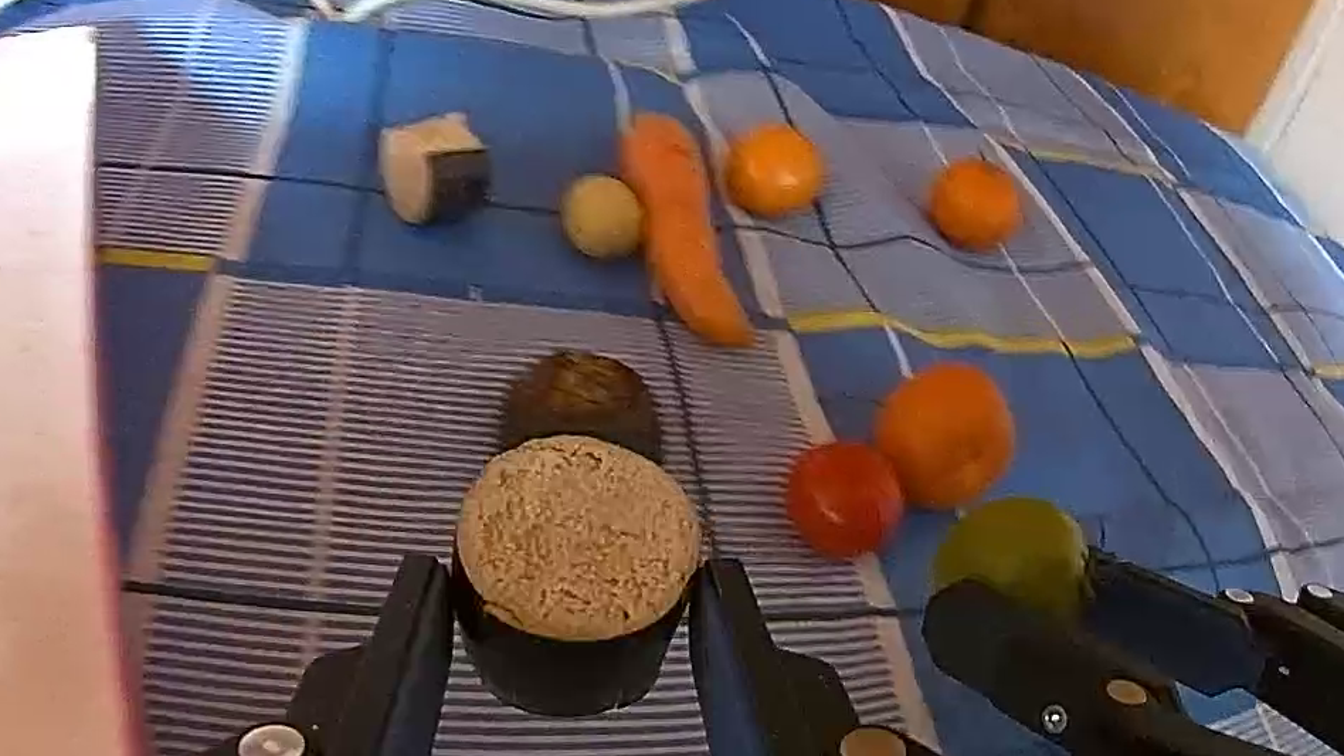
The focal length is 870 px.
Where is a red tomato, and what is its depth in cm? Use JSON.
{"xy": [845, 499], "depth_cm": 20.4}
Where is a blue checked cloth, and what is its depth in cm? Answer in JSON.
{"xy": [1208, 378], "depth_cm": 31.0}
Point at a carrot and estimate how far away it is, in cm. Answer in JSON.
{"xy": [664, 166], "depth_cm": 29.0}
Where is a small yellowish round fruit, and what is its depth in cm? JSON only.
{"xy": [1018, 543], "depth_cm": 14.8}
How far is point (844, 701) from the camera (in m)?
0.086
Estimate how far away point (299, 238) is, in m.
0.262
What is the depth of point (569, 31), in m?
0.393
